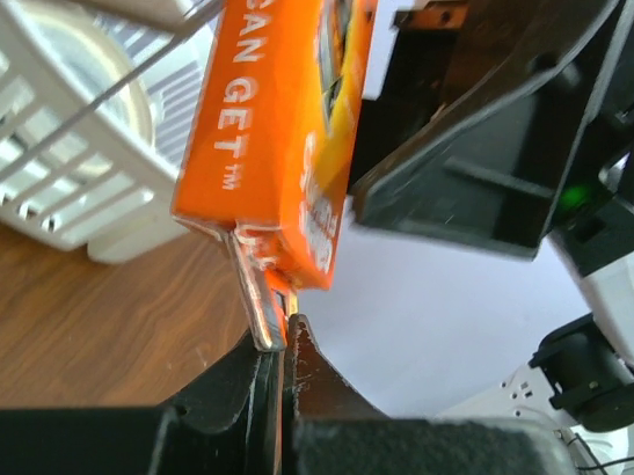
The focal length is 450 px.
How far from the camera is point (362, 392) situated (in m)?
0.89

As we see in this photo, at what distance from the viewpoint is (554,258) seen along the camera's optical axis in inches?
29.74

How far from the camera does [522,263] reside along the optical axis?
30.02 inches

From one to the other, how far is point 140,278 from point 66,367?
0.505 feet

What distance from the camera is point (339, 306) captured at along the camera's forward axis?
82.2 centimetres

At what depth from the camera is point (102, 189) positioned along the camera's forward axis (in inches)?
14.10

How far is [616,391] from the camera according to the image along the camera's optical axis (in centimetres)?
42.2

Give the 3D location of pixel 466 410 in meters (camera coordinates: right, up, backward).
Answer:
(0.173, -0.201, -0.520)

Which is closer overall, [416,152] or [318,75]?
[318,75]

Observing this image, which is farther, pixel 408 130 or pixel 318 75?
pixel 408 130

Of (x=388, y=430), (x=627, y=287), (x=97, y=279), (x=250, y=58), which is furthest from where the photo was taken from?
(x=97, y=279)

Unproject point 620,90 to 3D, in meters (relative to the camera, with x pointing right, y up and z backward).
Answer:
(0.154, 0.074, -0.231)

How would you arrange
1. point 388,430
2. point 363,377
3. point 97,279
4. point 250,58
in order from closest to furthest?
1. point 388,430
2. point 250,58
3. point 97,279
4. point 363,377

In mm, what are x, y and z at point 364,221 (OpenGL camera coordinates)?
(13, 4, -122)

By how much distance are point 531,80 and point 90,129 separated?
271 mm

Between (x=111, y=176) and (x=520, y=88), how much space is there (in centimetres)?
29.9

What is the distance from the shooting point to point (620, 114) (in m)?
0.24

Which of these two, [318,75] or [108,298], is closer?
[318,75]

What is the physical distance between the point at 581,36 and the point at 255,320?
0.13 m

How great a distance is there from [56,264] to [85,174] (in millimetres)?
102

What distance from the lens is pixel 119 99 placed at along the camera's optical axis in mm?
513

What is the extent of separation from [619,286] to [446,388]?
1.919 feet

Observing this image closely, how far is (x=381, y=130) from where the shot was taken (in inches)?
8.50
